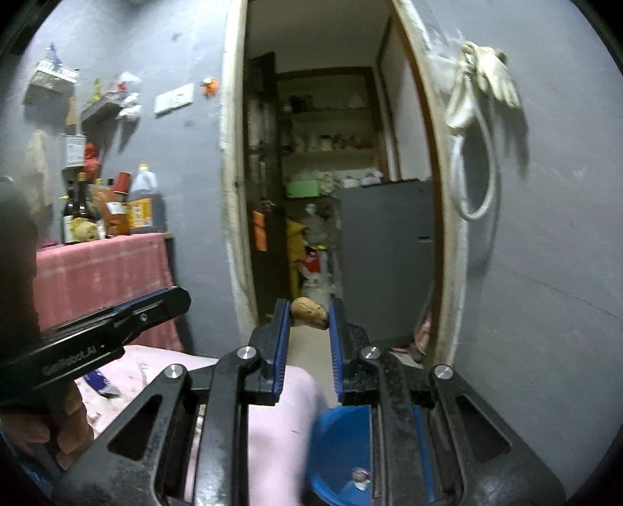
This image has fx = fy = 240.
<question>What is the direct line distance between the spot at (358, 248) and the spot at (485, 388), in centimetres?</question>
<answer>About 80.4 cm.</answer>
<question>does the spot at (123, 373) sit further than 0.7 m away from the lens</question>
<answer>No.</answer>
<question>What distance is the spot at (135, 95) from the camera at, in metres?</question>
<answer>About 0.654 m.</answer>
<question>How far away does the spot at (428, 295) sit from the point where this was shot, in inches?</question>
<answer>About 41.4 in.</answer>
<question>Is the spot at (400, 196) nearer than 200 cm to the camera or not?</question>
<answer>Yes.</answer>
